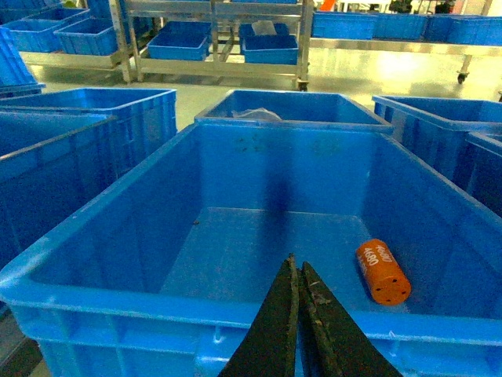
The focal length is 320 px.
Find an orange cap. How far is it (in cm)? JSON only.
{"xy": [383, 271], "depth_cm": 36.4}
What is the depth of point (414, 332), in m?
0.137
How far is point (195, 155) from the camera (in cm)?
51.1
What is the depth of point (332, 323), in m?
0.071
